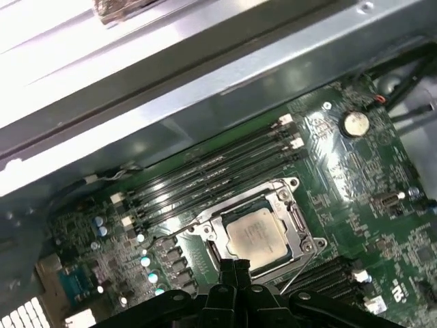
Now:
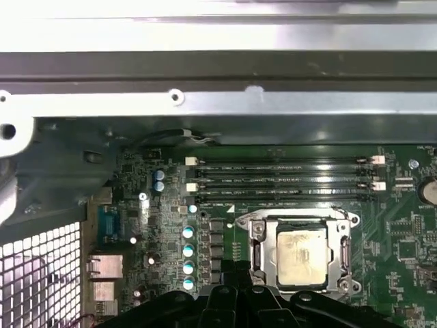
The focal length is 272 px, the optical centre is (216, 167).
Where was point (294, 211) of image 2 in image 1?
[234, 199]
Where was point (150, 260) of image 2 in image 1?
[122, 299]
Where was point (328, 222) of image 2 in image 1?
[267, 196]
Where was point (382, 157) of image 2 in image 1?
[288, 115]
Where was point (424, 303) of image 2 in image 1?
[392, 230]
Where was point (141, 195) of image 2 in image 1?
[92, 244]
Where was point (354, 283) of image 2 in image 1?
[319, 240]
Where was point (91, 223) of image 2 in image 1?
[53, 292]
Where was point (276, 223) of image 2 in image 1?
[219, 218]
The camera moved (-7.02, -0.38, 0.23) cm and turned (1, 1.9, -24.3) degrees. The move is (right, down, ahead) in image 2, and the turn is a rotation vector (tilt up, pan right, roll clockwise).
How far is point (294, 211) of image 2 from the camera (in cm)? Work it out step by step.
In image 1: (234, 199)
Lens distortion: small
With the camera's turn undone = (234, 199) rotated by (-1, -1.9, 24.3) degrees = (209, 206)
Shift in x = 209 − 294 = -85 px
Pixels from centre = 209 − 216 = -7 px
Depth = (focal length × move right − pixels from centre × move ahead) / shift = (272 × (-7.02) − (-7) × 0.23) / (-85) = (-1909.44 − (-1.61)) / (-85) = -1907.83 / (-85) = 22.4 cm
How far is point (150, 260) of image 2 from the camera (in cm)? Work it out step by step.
In image 1: (122, 299)
Lens distortion: small
With the camera's turn undone = (122, 299) rotated by (-1, -1.9, 24.3) degrees = (63, 253)
Shift in x = 63 − 150 = -87 px
Pixels from centre = 63 − 216 = -153 px
Depth = (focal length × move right − pixels from centre × move ahead) / shift = (272 × (-7.02) − (-153) × 0.23) / (-87) = (-1909.44 − (-35.19)) / (-87) = -1874.25 / (-87) = 21.5 cm
